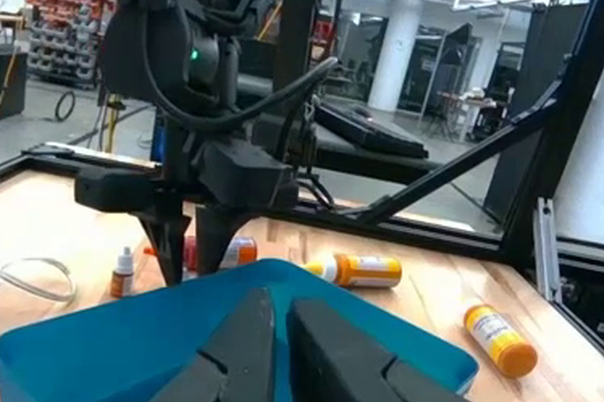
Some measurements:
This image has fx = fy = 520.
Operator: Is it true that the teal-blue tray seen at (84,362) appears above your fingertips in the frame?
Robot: no
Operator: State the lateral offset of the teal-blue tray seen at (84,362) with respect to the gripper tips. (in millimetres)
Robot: 106 mm to the left
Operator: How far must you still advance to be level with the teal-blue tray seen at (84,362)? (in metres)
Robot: 0.177 m
